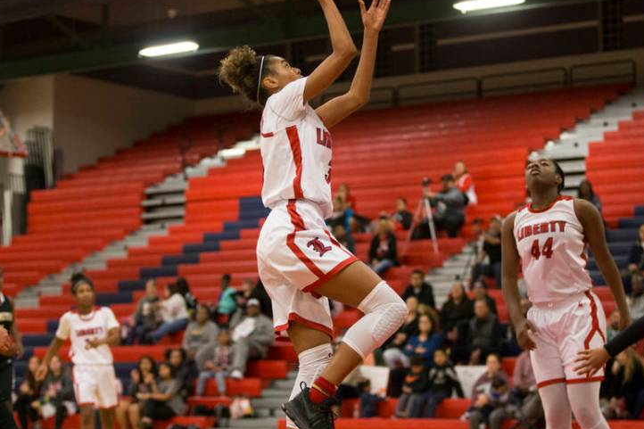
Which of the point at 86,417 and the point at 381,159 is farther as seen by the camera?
the point at 381,159

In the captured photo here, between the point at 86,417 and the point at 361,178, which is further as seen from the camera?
the point at 361,178

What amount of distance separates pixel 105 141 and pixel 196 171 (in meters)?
3.58

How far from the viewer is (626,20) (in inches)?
895

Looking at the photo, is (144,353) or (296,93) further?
(144,353)

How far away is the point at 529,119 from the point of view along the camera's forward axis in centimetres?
2091

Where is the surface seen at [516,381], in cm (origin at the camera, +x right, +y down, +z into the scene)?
(219, 188, 1275)

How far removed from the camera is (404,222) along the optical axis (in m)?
17.8

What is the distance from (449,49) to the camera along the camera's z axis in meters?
24.7

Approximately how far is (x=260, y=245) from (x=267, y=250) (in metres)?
0.09

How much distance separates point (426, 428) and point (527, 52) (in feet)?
40.3

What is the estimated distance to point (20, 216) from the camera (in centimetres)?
2456

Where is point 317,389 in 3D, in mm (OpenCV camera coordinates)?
(-17, 774, 5029)

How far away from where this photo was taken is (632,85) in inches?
874

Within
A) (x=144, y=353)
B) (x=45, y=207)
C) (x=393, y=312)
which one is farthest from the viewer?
(x=45, y=207)

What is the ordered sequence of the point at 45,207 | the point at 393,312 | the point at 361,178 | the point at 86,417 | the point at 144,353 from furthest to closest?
the point at 45,207 > the point at 361,178 > the point at 144,353 > the point at 86,417 > the point at 393,312

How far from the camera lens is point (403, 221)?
17821mm

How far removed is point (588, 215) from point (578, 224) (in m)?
0.08

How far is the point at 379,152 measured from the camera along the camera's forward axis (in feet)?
70.4

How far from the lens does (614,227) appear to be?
54.8ft

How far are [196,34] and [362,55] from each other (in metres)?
14.9

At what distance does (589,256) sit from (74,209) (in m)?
12.0

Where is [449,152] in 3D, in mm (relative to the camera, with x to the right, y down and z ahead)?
(2325, -1134, 20492)
